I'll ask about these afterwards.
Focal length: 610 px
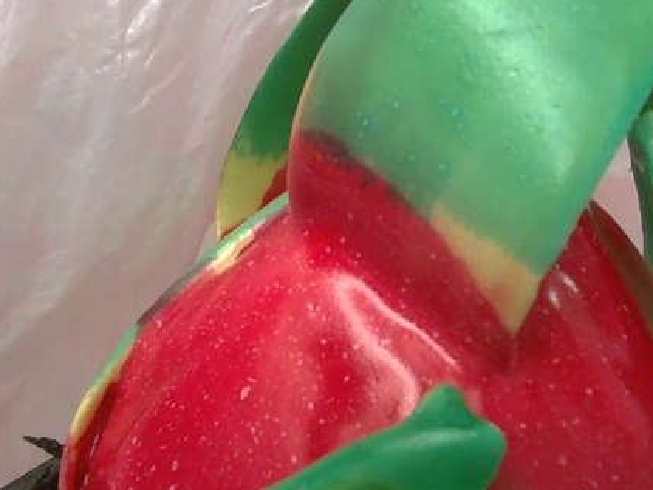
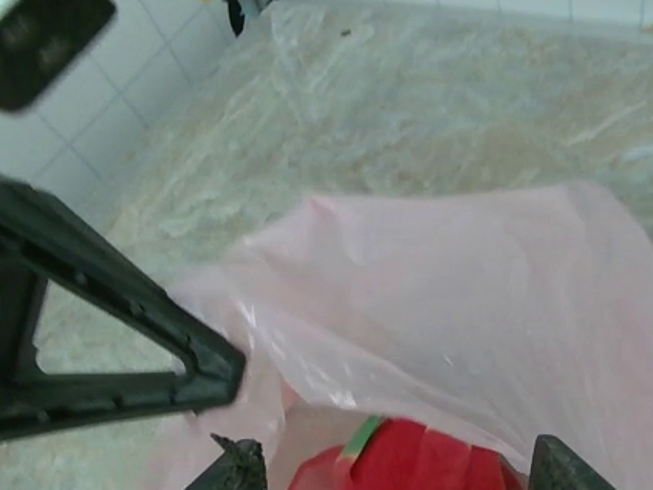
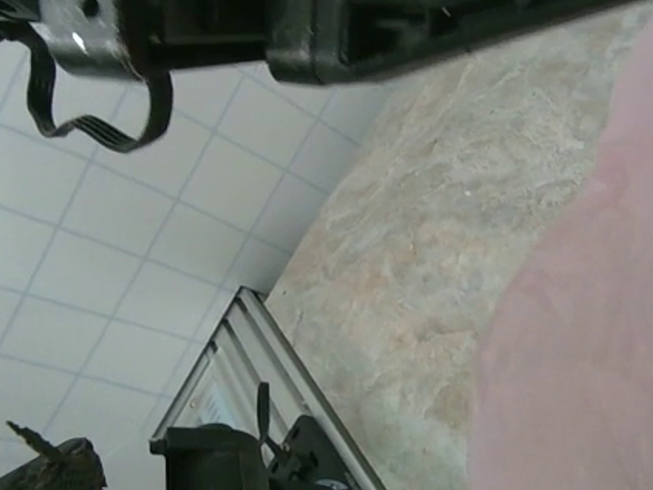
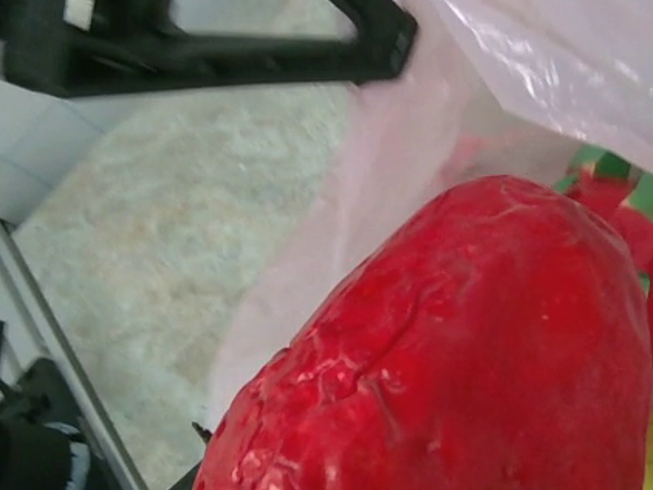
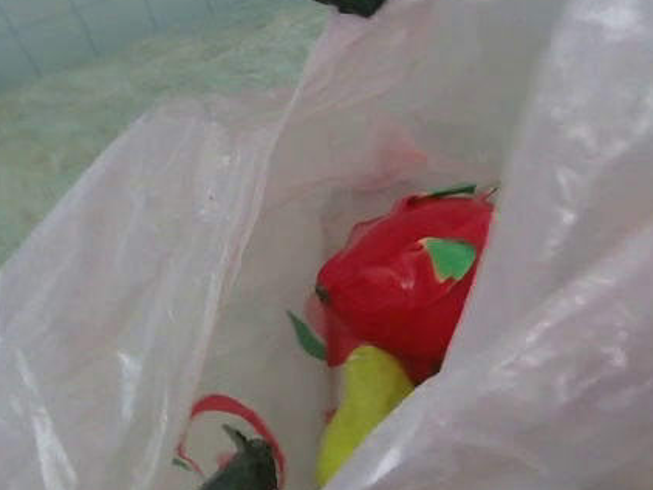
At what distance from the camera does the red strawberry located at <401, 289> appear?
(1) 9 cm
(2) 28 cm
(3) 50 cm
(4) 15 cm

2

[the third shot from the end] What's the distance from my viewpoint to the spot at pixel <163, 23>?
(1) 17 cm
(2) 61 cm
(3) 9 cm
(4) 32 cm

3

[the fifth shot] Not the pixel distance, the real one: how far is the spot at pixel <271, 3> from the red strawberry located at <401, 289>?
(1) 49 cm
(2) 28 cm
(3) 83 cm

1

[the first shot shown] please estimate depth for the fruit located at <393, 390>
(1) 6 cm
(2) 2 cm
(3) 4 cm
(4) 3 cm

1

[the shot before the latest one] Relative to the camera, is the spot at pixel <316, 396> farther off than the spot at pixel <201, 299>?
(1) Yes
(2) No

2

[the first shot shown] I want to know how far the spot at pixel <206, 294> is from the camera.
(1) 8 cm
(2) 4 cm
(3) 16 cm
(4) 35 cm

1

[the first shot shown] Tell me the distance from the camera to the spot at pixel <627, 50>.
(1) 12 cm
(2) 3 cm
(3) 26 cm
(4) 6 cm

4

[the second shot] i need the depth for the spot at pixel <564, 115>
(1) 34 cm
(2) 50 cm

2

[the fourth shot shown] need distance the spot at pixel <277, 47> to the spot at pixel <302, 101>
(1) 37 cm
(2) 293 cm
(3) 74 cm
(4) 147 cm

1

